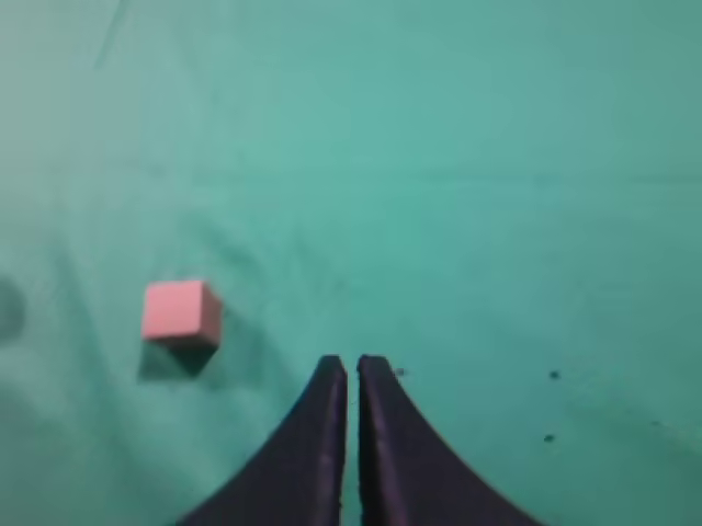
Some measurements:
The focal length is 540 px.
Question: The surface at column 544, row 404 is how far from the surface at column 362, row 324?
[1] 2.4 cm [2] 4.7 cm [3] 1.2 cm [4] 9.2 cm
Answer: 4

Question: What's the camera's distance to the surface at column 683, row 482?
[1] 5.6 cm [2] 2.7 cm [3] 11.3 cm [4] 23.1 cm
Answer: 4

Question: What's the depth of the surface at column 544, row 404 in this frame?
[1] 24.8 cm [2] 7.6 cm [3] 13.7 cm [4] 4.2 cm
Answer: 1

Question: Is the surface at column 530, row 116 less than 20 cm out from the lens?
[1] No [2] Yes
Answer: 1

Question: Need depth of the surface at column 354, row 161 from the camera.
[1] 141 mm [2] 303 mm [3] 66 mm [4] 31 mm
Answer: 2

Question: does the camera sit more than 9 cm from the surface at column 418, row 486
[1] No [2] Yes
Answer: 1

